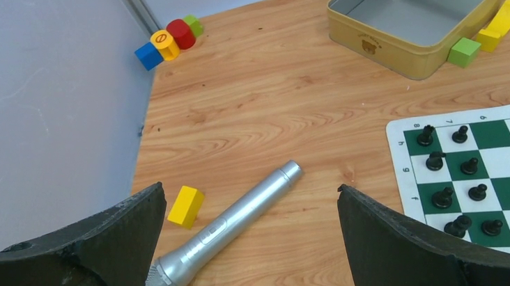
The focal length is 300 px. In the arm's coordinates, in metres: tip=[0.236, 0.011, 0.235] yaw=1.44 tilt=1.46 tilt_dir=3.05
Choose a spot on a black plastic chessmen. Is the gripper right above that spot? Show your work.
Black plastic chessmen: pixel (456, 227)
Going straight down, the gripper lands at: (313, 275)
Gap right in the image ≈ 0.145 m
Gap up in the image ≈ 0.031 m
Image right, in the arm's axes = (cos(yaw), sin(yaw)) = (cos(1.44), sin(1.44)) = (0.130, 0.991)
Image up, in the arm's axes = (-sin(yaw), cos(yaw)) = (-0.991, 0.130)
Move = gap right × image right + gap up × image up = 0.145 × (0.130, 0.991) + 0.031 × (-0.991, 0.130) = (-0.012, 0.148) m
Goal = tip + move = (0.236, 0.011) + (-0.012, 0.148) = (0.224, 0.159) m
Distance to move = √((-0.012)² + 0.148²) = 0.148 m
Lined up (within 0.02 m)? 0.148 ≥ 0.02, so no
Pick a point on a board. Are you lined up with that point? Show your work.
Board: pixel (504, 143)
Going straight down, the gripper lands at: (313, 275)
Gap right in the image ≈ 0.231 m
Gap up in the image ≈ 0.131 m
Image right, in the arm's axes = (cos(yaw), sin(yaw)) = (cos(1.44), sin(1.44)) = (0.130, 0.991)
Image up, in the arm's axes = (-sin(yaw), cos(yaw)) = (-0.991, 0.130)
Move = gap right × image right + gap up × image up = 0.231 × (0.130, 0.991) + 0.131 × (-0.991, 0.130) = (-0.100, 0.246) m
Goal = tip + move = (0.236, 0.011) + (-0.100, 0.246) = (0.136, 0.257) m
Distance to move = √((-0.100)² + 0.246²) = 0.266 m
Lined up (within 0.02 m)? 0.266 ≥ 0.02, so no
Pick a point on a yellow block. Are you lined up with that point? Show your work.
Yellow block: pixel (190, 197)
Going straight down, the gripper lands at: (313, 275)
Gap right in the image ≈ -0.147 m
Gap up in the image ≈ 0.099 m
Image right, in the arm's axes = (cos(yaw), sin(yaw)) = (cos(1.44), sin(1.44)) = (0.130, 0.991)
Image up, in the arm's axes = (-sin(yaw), cos(yaw)) = (-0.991, 0.130)
Move = gap right × image right + gap up × image up = -0.147 × (0.130, 0.991) + 0.099 × (-0.991, 0.130) = (-0.117, -0.133) m
Goal = tip + move = (0.236, 0.011) + (-0.117, -0.133) = (0.119, -0.122) m
Distance to move = √((-0.117)² + (-0.133)²) = 0.177 m
Lined up (within 0.02 m)? 0.177 ≥ 0.02, so no
